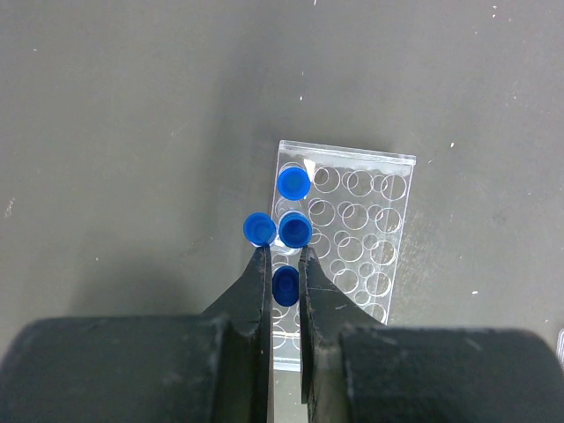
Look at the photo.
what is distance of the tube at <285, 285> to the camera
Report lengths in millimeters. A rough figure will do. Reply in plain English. It's 131 mm away.
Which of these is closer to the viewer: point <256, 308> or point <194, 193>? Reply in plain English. It looks like point <256, 308> is nearer.
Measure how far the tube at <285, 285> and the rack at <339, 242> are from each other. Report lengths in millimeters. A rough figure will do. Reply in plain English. I get 105 mm.
